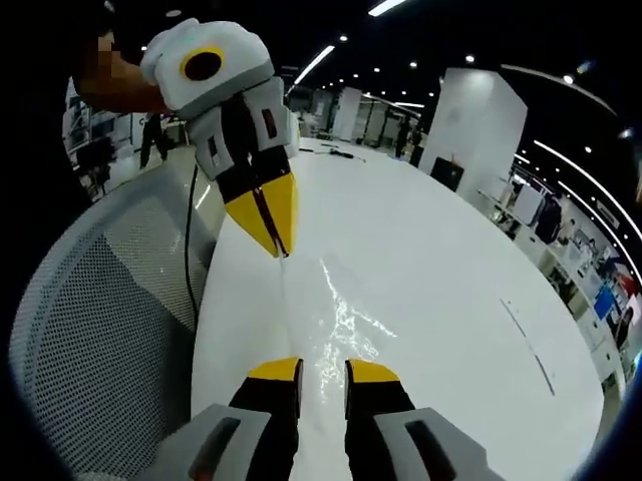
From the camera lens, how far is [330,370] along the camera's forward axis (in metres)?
0.202

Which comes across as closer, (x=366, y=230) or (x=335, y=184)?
(x=366, y=230)

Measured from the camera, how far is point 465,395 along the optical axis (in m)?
0.184

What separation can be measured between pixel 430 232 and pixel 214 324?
54.1 cm

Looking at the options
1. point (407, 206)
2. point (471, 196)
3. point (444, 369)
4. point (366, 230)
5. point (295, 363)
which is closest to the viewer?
point (295, 363)

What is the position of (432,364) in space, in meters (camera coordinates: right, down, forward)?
(0.143, 0.140, 0.222)

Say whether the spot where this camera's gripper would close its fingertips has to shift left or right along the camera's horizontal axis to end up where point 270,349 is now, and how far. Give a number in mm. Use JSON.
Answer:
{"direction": "left", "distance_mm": 66}

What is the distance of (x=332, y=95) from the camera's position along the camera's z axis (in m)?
4.661

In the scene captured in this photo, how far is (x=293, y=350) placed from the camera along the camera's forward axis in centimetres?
21.3

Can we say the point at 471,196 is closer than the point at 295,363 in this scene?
No

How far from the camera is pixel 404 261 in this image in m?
0.389

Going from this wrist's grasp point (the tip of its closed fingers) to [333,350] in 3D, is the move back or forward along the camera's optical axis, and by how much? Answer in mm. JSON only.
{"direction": "forward", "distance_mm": 95}

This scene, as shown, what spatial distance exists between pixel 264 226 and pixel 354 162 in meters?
0.997

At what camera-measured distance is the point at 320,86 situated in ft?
14.921

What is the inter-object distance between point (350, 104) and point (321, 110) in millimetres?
831

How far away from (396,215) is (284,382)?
1.811 ft

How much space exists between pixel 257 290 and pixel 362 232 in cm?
25.8

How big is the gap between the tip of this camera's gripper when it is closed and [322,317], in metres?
0.130

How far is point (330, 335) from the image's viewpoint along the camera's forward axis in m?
0.238

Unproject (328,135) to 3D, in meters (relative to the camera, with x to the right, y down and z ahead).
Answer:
(0.177, -3.195, 4.973)

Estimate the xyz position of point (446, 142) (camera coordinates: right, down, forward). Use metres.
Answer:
(1.642, -1.496, 2.145)

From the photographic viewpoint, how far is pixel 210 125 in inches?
4.67

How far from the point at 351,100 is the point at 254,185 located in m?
6.258

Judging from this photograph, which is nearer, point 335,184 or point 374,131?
point 335,184

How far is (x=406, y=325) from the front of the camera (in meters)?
0.269

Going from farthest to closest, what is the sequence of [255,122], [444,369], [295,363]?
1. [444,369]
2. [255,122]
3. [295,363]

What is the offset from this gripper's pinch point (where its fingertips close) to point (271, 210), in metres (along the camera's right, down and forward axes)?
(-0.043, -0.084, 0.003)
